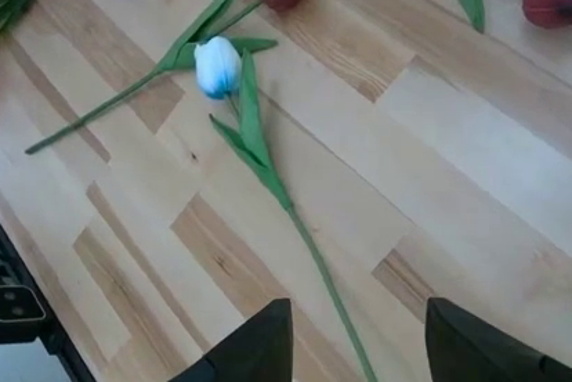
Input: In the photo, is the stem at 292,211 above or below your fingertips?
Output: The stem at 292,211 appears above the fingertips in the photo.
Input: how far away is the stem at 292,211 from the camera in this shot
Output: I'd say 32.8 centimetres.
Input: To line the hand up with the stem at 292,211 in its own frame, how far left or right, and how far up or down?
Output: The alignment correction needed for the stem at 292,211 in the end effector's frame is 3.1 centimetres left and 3.9 centimetres down.
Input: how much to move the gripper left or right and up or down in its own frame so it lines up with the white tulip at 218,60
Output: The gripper should go 8.7 centimetres left and 6.4 centimetres up.
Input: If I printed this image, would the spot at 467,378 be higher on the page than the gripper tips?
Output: No.
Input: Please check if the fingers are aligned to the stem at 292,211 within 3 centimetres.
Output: no
